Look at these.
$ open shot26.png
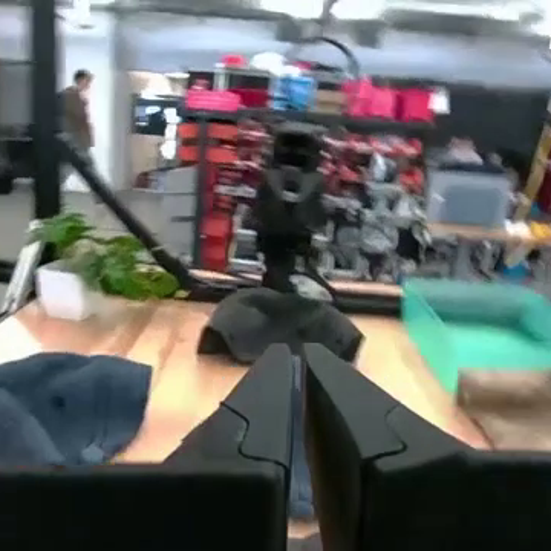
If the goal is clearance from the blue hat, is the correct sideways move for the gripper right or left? right
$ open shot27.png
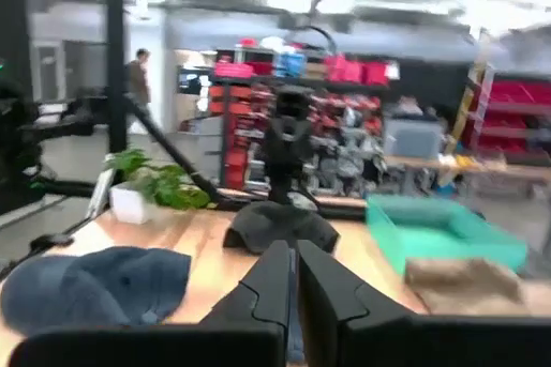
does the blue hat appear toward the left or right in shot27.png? left
